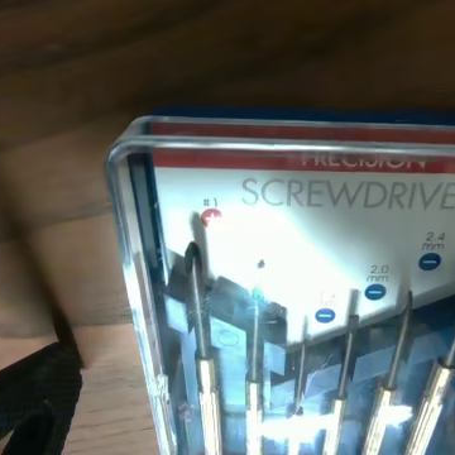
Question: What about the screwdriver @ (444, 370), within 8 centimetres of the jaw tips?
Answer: Yes.

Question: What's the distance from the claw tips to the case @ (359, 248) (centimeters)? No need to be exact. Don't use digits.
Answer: Four centimetres.

